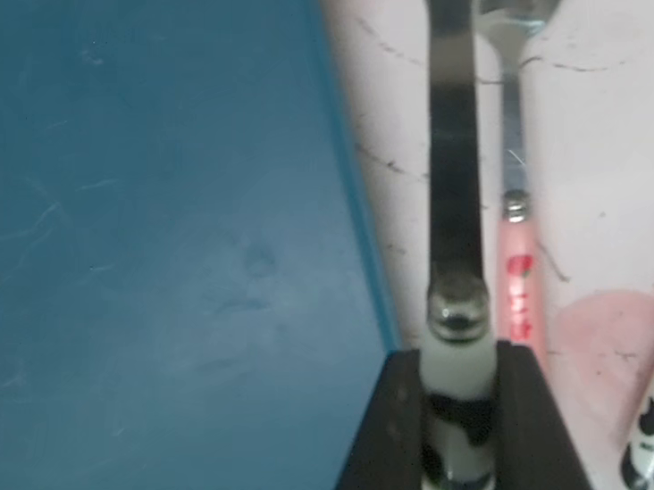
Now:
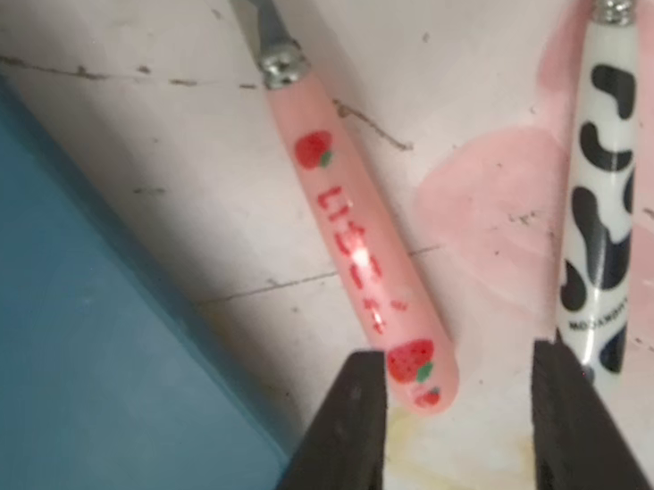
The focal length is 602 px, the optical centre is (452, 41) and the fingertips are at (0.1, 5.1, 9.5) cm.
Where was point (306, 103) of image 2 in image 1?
[522, 233]
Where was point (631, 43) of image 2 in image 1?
out of view
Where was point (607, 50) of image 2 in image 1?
out of view
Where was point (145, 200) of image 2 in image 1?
[392, 253]
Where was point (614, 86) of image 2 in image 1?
out of view
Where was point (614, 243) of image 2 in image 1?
out of view
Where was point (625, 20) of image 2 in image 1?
out of view
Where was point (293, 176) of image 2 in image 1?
[496, 275]
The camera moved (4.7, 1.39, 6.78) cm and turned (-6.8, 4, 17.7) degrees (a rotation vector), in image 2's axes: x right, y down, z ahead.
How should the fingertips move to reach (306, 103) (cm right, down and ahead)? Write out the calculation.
Same point in image 1: (522, 233)
Lens distortion: small
Corrected for the turn = (522, 233) rotated by (6.8, -4, -17.7) degrees = (521, 134)
Parallax in x = 521 - 306 = 215 px
Pixels from centre = 521 - 452 = 69 px
Depth = (focal length × move right - pixels from centre × move ahead) / parallax = (602 × 4.7 - 69 × 6.78) / 215 = (2829.4 - 467.82) / 215 = 2361.58 / 215 = 11.0 cm
Right of the camera = (x - centre x) × depth / focal length = (306 - 452) × 11.0 / 602 = -2.7 cm
Down from the camera = (y - centre y) × depth / focal length = (103 - 41) × 11.0 / 602 = 1.1 cm
Offset = (right, down, depth) - fingertips = (-2.7, 1.1, 11.0) - (0.1, 5.1, 9.5) = (-2.8, -4.0, 1.5) cm
Would the fingertips close on that exact spot? no
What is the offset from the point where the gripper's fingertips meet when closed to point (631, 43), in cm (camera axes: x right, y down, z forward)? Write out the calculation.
Same point in image 1: out of view, so can't triangulate
Depth by eye ≈ 11.5 cm
Right of the camera = (x - centre x) × depth / focal length = (631 - 452) × 11.5 / 602 = 3.4 cm
Down from the camera = (y - centre y) × depth / focal length = (43 - 41) × 11.5 / 602 = 0.0 cm
Offset = (right, down, depth) - fingertips = (3.4, 0.0, 11.5) - (0.1, 5.1, 9.5) = (3.3, -5.1, 2.0) cm
Would the fingertips close on that exact spot? no
